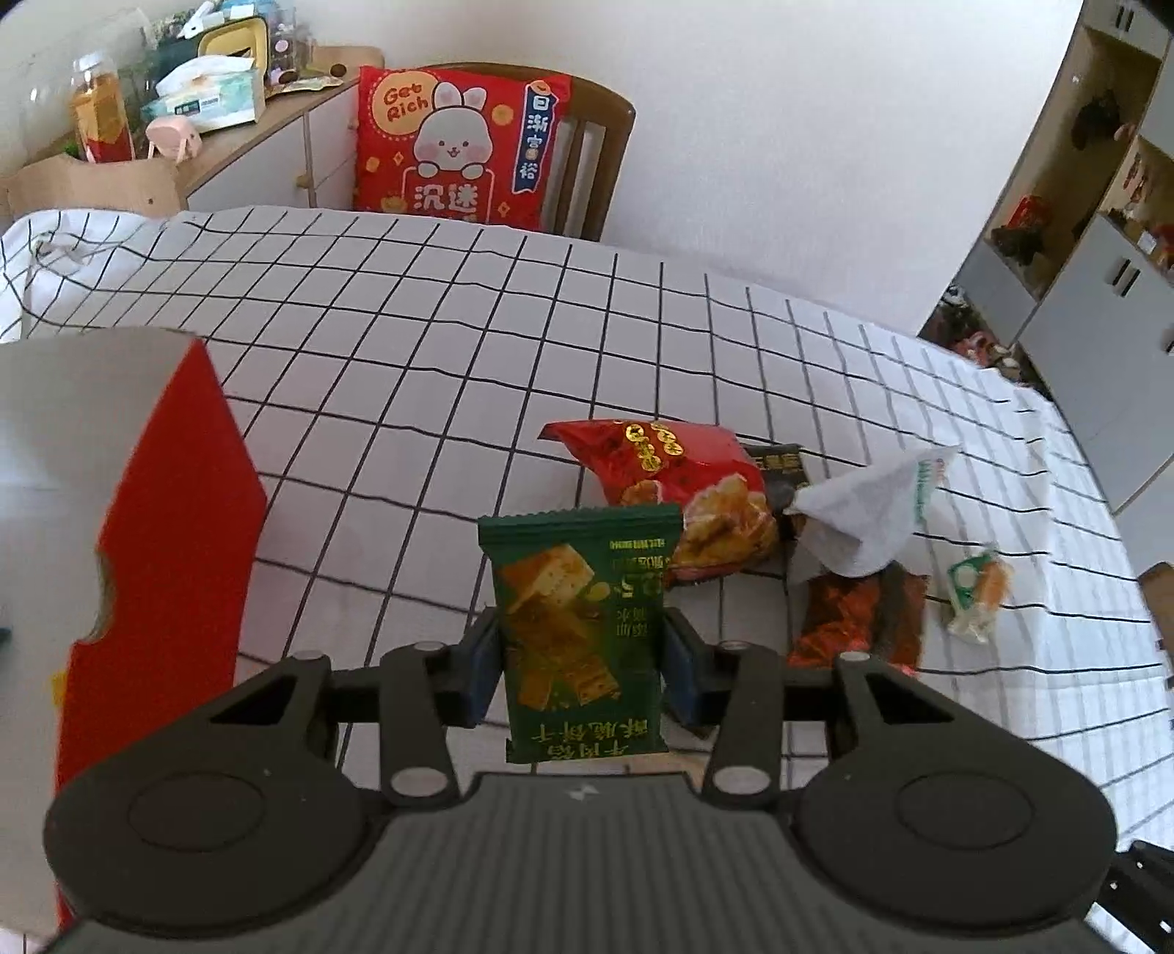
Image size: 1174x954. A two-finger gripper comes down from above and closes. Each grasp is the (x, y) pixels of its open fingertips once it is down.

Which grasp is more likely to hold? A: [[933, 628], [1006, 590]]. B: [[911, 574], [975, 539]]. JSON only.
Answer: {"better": "A", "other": "slips"}

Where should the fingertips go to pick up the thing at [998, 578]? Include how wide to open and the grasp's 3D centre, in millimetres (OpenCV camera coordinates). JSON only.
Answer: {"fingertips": [[949, 558], [992, 648]], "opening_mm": 65, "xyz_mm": [236, 68, 271]}

